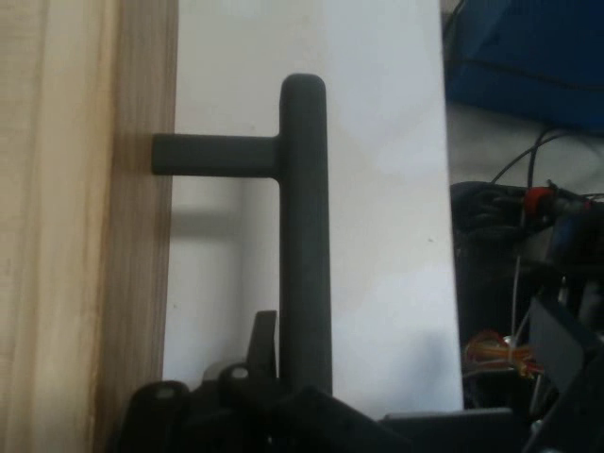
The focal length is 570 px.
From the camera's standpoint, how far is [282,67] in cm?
27.2

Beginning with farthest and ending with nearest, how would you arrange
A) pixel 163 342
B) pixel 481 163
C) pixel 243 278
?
pixel 481 163, pixel 243 278, pixel 163 342

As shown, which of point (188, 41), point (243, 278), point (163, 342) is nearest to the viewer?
point (163, 342)

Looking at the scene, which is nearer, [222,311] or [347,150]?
[222,311]

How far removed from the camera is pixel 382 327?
0.811ft

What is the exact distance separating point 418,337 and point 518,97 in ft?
2.262

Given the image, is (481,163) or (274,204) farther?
(481,163)

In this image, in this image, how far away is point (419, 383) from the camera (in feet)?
0.799

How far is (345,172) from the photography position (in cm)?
26.2

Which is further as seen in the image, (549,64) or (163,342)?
(549,64)

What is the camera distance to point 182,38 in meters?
0.268

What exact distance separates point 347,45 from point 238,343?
0.494 ft

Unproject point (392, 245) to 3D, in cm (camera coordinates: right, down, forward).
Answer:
(4.0, 0.9, 25.6)

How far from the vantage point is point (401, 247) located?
257 millimetres

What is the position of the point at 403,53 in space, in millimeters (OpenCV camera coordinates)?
(49, -84, 280)

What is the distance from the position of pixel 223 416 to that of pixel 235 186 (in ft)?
0.491

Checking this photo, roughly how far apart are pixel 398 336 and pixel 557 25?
0.588m

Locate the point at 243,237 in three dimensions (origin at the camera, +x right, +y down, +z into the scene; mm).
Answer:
(-26, 5, 250)

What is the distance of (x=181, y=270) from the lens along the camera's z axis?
0.243 metres

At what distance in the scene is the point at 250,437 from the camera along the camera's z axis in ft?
0.386

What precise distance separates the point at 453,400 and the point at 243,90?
0.547 ft

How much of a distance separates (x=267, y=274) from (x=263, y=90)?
0.087m

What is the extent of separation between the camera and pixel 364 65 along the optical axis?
276 millimetres
